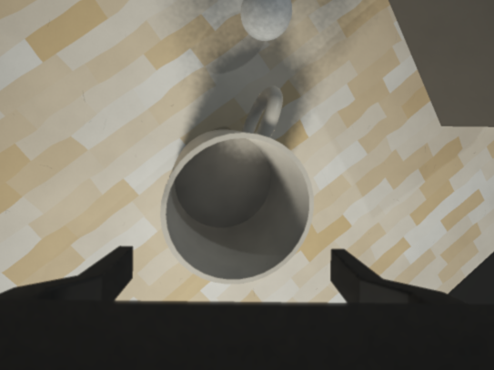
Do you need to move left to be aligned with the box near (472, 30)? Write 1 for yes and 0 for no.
0

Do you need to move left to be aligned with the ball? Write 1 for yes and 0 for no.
0

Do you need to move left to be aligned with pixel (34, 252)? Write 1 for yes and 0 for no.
1

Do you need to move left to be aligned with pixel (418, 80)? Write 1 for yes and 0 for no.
0

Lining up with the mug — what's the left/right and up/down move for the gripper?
right: 0.4 centimetres; up: 0.6 centimetres

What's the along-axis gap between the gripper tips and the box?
7.4 centimetres

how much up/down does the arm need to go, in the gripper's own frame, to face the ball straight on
up: 14.9 centimetres

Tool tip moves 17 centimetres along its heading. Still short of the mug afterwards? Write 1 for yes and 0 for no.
0

